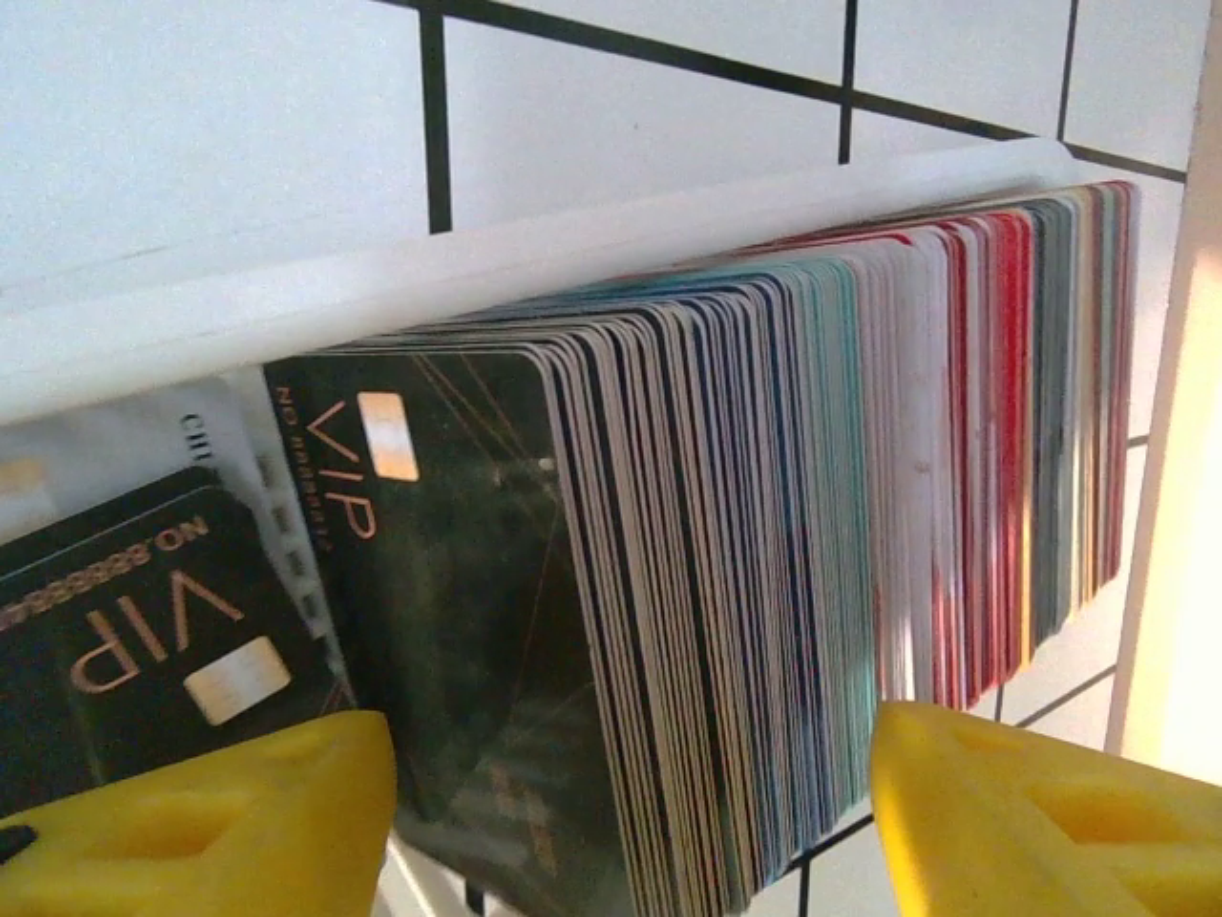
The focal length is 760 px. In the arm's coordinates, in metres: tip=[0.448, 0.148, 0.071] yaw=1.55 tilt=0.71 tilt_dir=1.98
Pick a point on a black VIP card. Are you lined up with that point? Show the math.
Black VIP card: pixel (159, 648)
Where the gripper would land if lowered straight down: (627, 745)
Error right in the picture ≈ -0.044 m
Error up in the picture ≈ 0.011 m
Picture right, in the arm's axes = (cos(yaw), sin(yaw)) = (cos(1.55), sin(1.55)) = (0.021, 1.000)
Picture up, in the arm's axes = (-sin(yaw), cos(yaw)) = (-1.000, 0.021)
Move = error right × picture right + error up × picture up = -0.044 × (0.021, 1.000) + 0.011 × (-1.000, 0.021) = (-0.012, -0.044) m
New position = tip + move = (0.448, 0.148) + (-0.012, -0.044) = (0.436, 0.104) m
Distance to move = √((-0.012)² + (-0.044)²) = 0.046 m
Lined up (within 0.02 m)? 0.046 ≥ 0.02, so no
